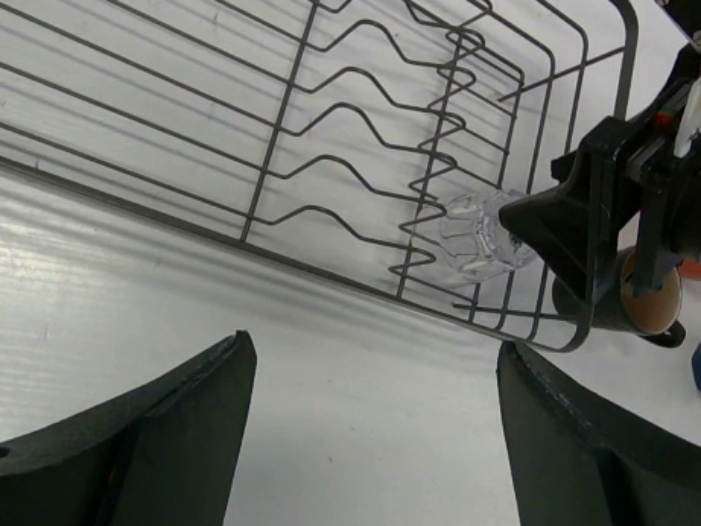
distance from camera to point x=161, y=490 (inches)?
It's about 3.8 in away.
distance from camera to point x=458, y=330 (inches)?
It's about 17.3 in away.
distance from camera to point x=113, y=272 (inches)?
It's about 13.6 in away.
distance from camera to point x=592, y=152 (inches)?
It's about 9.2 in away.
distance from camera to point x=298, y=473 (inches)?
It's about 14.8 in away.
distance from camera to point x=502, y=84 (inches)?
It's about 19.0 in away.
